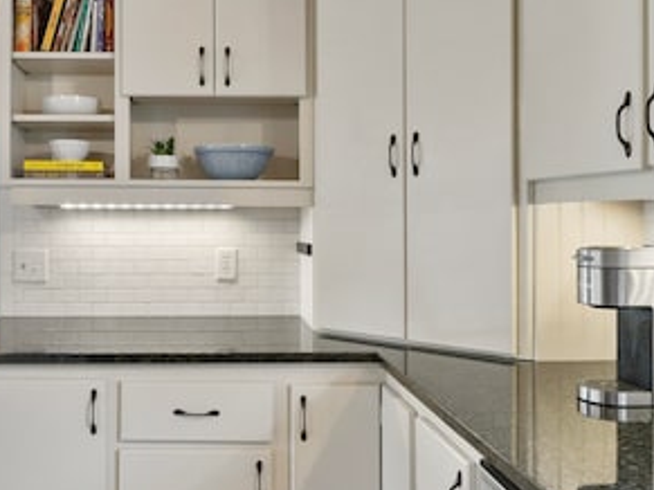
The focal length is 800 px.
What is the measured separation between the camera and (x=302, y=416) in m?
2.25

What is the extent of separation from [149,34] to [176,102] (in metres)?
0.33

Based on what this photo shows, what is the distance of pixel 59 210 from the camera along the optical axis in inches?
111

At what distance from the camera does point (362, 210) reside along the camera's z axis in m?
2.46

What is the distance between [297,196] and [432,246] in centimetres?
50

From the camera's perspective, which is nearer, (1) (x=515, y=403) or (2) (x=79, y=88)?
(1) (x=515, y=403)

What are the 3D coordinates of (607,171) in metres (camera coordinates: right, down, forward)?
(0.59, -0.16, 1.79)

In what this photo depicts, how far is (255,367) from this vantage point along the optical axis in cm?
223

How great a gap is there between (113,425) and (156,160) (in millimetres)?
917

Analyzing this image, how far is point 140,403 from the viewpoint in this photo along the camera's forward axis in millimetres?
2189

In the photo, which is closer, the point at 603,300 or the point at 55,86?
the point at 603,300

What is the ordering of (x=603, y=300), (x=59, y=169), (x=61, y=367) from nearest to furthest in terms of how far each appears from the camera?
(x=603, y=300)
(x=61, y=367)
(x=59, y=169)

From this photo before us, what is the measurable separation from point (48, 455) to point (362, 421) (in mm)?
871

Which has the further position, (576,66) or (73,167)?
(73,167)

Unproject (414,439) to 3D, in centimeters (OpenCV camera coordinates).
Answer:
(20, 46, 198)

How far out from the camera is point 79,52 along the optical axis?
2565mm

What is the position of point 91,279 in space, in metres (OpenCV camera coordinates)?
(-0.86, 0.13, 2.86)

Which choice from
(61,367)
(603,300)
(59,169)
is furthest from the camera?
(59,169)

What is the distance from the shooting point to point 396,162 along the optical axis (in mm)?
2397

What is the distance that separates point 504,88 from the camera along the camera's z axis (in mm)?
2224

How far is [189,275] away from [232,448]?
2.80 ft

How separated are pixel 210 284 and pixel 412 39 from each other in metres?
1.16

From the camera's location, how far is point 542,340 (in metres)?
2.24
